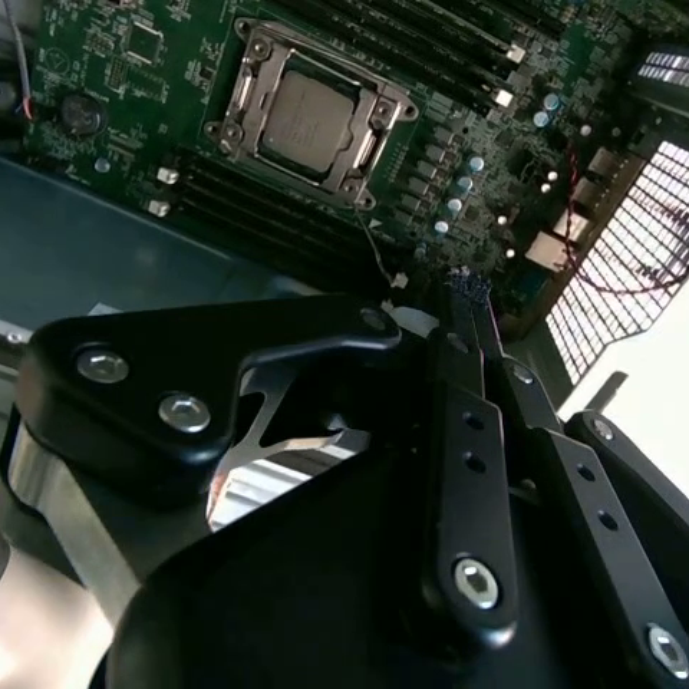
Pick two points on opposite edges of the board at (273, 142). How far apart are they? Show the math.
Real size ≈ 33.0 cm
Edge pixels: (26, 142), (617, 142)
Size in pixels = 617 - 26 = 591 px
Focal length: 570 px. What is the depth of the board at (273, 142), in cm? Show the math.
Depth = focal length · real size / size in pixels = 570 · 33.0 / 591 = 31.8 cm
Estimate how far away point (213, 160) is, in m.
0.319
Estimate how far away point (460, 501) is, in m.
0.074
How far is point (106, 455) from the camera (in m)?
0.070
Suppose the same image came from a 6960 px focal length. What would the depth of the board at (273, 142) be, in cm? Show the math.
Depth = focal length · real size / size in pixels = 6960 · 33.0 / 591 = 388.6 cm
